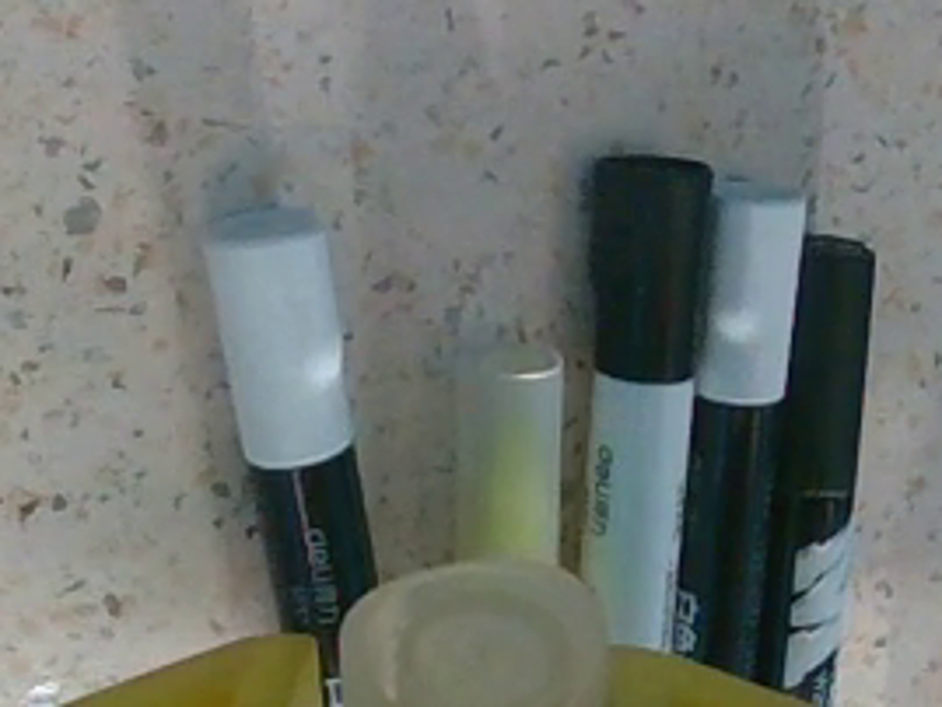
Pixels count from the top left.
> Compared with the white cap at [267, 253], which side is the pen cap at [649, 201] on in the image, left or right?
Right
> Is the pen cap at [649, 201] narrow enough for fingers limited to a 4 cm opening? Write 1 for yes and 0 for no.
1
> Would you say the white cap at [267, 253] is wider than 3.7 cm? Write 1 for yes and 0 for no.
0
